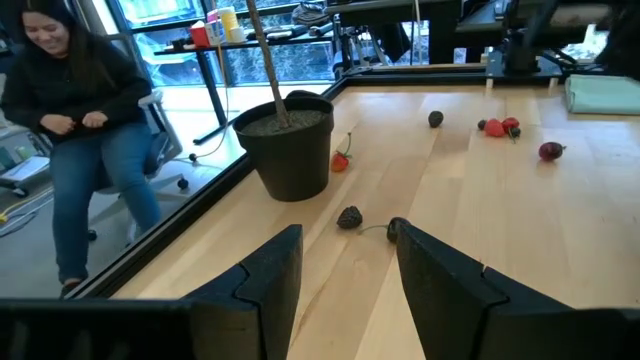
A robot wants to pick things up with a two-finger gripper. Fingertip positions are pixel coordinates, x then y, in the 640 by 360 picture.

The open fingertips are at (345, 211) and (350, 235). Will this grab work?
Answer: No

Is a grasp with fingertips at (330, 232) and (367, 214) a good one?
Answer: Yes

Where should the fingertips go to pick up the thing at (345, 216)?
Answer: [[337, 238], [360, 208]]

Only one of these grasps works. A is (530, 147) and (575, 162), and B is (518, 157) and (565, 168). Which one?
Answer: A

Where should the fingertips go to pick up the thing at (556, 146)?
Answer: [[527, 150], [572, 161]]

